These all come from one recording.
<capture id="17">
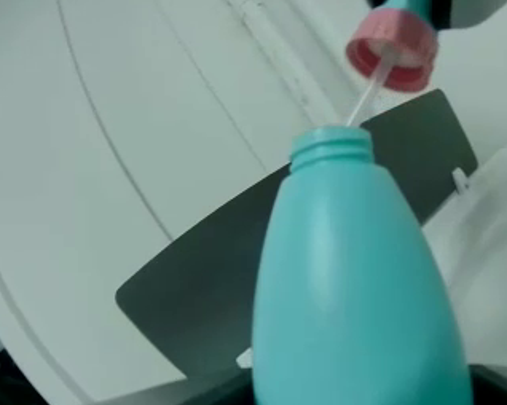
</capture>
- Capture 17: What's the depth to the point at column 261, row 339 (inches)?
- 3.0 inches
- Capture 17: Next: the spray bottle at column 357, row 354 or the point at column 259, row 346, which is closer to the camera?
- The spray bottle at column 357, row 354
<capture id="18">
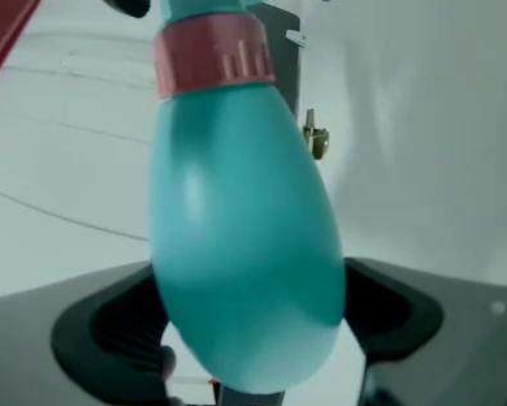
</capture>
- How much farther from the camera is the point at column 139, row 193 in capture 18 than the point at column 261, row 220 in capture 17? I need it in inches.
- 6.9 inches
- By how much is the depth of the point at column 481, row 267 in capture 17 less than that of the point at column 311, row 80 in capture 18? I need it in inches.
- 6.9 inches
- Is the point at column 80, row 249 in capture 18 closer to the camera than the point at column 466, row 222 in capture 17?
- Nope
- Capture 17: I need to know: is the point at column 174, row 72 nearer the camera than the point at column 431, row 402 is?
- Nope
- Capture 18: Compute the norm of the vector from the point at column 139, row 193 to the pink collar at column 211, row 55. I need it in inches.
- 23.6 inches
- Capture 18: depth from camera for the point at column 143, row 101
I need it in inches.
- 22.0 inches
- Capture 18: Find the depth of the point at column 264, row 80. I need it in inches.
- 2.5 inches
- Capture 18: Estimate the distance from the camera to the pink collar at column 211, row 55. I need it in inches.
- 2.1 inches
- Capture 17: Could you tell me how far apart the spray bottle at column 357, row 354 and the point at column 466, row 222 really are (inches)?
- 16.2 inches
